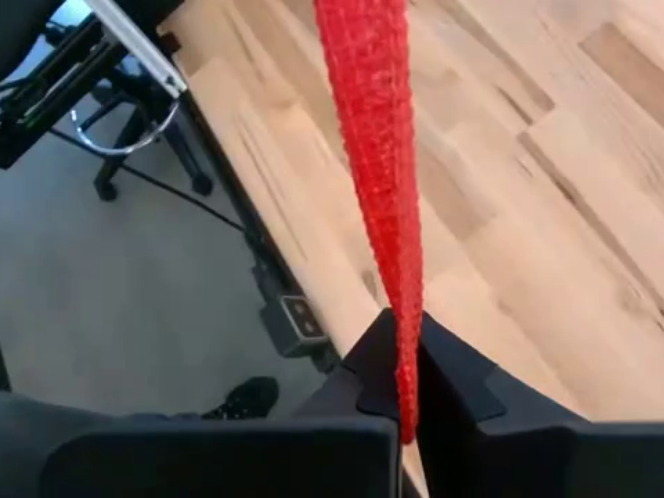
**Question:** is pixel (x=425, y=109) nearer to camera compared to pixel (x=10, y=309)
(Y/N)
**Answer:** Y

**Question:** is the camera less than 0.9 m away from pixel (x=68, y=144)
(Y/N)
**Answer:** N

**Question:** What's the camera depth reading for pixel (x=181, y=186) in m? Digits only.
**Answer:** 1.48

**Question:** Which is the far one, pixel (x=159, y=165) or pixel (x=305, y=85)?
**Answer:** pixel (x=159, y=165)

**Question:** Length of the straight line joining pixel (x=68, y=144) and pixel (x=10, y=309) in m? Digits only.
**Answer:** 0.65

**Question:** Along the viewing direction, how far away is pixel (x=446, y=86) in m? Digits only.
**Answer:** 0.40

